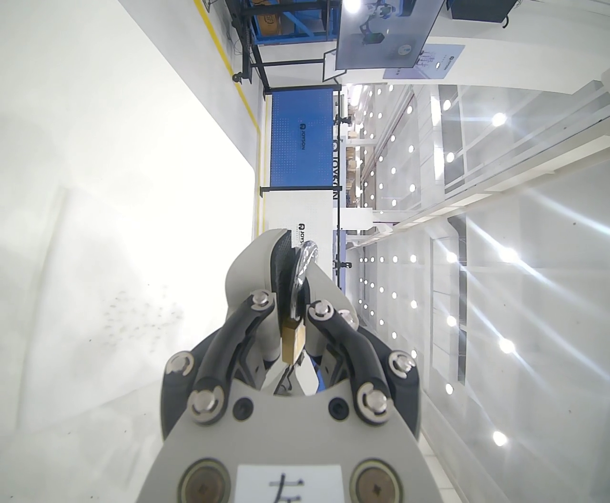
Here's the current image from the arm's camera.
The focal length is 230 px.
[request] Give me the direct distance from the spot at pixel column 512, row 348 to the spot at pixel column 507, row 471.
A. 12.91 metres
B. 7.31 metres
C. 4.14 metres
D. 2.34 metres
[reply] D. 2.34 metres
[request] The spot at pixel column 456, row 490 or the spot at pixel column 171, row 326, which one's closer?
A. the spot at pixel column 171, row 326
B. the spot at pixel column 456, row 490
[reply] A. the spot at pixel column 171, row 326
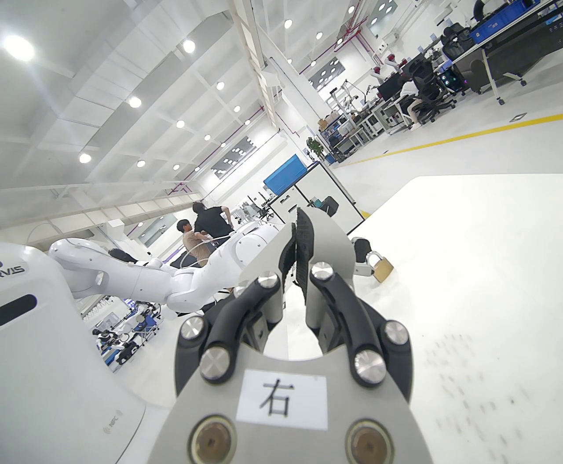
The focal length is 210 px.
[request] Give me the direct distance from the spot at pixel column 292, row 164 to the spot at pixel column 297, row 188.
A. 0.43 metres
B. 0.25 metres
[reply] B. 0.25 metres
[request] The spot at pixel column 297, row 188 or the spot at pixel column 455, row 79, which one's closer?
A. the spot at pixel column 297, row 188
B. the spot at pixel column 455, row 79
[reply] A. the spot at pixel column 297, row 188
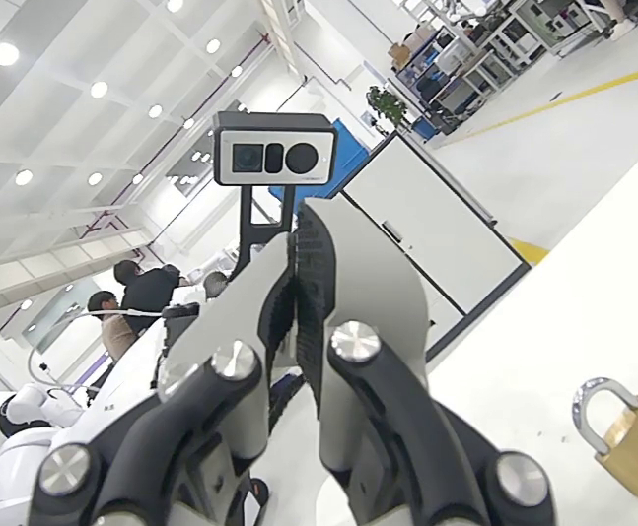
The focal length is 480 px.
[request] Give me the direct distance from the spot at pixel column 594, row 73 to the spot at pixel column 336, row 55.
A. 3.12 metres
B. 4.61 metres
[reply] A. 3.12 metres
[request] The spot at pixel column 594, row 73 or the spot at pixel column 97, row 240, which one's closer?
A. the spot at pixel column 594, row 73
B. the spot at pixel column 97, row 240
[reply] A. the spot at pixel column 594, row 73
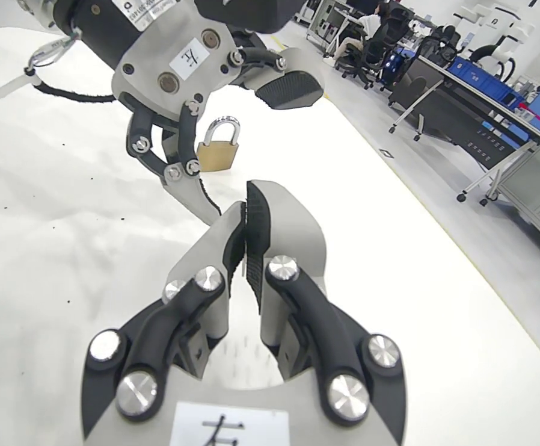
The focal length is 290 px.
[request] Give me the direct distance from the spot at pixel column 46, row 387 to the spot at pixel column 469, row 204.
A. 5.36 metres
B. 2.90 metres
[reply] B. 2.90 metres
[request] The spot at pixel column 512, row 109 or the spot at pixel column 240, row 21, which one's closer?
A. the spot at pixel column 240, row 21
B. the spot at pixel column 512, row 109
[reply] A. the spot at pixel column 240, row 21
